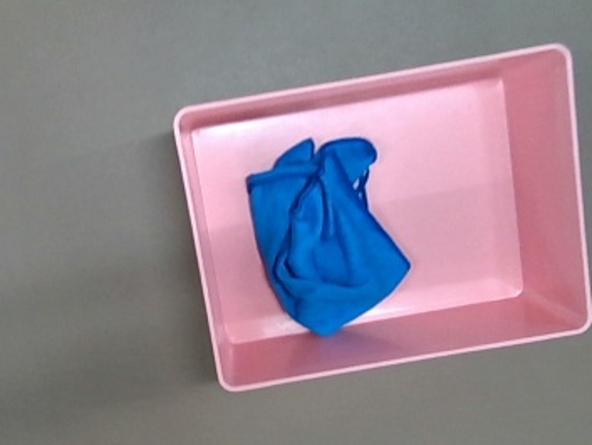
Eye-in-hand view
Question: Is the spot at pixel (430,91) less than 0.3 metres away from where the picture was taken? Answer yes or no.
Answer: no

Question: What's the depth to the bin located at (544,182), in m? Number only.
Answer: 0.611

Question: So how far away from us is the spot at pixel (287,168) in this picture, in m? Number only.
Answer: 0.609

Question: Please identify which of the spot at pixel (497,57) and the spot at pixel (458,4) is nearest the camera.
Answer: spot at pixel (497,57)

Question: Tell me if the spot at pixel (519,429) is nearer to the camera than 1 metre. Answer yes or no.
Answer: yes

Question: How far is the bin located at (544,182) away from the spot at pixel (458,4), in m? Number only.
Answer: 0.183

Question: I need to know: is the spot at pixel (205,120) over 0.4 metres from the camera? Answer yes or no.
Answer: yes

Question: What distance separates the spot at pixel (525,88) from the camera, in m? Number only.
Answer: 0.615

